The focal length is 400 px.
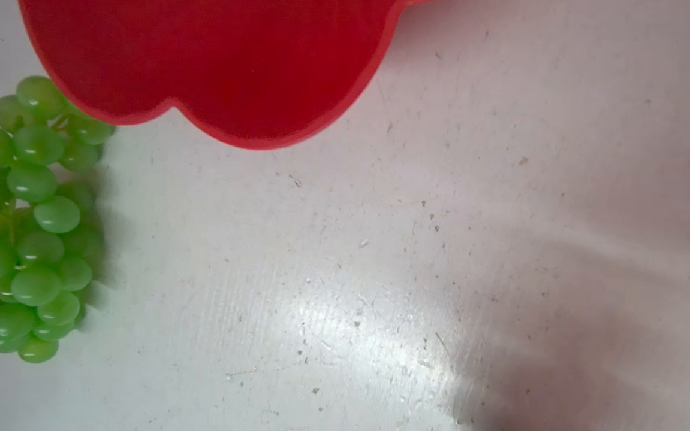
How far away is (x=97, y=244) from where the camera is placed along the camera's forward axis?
0.871 feet

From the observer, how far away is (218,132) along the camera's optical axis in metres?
0.148

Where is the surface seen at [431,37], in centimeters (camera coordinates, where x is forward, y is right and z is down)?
(16.0, 3.5, -6.5)

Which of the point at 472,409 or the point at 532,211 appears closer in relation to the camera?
the point at 532,211

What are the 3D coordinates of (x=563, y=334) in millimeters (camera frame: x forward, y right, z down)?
(148, 88, 45)

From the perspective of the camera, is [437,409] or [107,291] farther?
[107,291]

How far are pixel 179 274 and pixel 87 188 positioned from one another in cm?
7.5

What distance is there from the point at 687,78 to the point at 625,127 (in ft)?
0.076

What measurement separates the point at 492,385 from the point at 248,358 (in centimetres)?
13.2

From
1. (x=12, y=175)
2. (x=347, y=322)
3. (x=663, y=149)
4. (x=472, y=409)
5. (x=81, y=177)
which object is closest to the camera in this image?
(x=663, y=149)

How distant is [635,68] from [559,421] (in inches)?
5.21

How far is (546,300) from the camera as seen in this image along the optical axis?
15.0cm

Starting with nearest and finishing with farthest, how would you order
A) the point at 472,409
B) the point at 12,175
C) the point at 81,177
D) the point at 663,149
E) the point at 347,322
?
the point at 663,149 → the point at 472,409 → the point at 347,322 → the point at 12,175 → the point at 81,177

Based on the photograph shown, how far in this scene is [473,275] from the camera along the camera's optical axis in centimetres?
16.3

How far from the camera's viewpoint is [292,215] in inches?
7.97

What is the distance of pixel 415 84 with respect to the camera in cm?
16.6

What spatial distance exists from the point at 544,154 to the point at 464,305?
67 mm

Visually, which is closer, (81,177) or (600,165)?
(600,165)

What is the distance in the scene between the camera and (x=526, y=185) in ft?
0.489

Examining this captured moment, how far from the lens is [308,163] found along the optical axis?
19.5 centimetres

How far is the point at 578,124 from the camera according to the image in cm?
13.8

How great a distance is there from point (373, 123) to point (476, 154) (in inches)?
1.83

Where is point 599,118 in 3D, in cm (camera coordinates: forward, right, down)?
(13.5, 9.2, -3.3)
